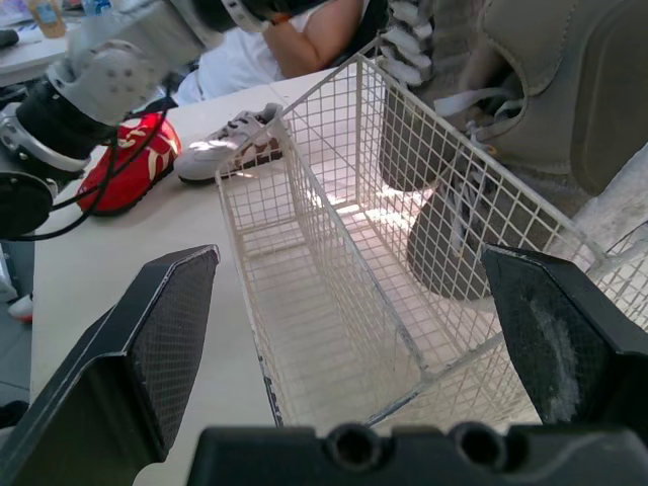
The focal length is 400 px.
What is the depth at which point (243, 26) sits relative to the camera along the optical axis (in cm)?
25.8

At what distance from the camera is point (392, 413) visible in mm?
150

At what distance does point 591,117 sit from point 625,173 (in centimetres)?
2.7

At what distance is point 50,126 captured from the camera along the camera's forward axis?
0.911ft

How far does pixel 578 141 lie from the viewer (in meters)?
0.136

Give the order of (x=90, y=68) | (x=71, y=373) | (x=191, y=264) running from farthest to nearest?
(x=90, y=68) > (x=191, y=264) > (x=71, y=373)

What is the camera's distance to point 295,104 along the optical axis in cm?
30.5

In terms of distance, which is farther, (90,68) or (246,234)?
(246,234)

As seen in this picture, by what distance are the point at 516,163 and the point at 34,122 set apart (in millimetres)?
309

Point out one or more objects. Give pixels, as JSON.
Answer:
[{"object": "small white shoe", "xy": [229, 152]}]

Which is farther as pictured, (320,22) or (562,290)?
(320,22)

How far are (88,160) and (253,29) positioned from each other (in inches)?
6.62

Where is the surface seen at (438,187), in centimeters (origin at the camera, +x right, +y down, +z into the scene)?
(7.7, -3.6, 25.9)

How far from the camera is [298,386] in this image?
30.5 centimetres

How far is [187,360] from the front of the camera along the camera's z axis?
80 mm

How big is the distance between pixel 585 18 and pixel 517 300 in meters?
0.093

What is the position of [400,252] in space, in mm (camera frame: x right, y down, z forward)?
(77, 10, 389)

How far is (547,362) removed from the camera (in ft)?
0.237
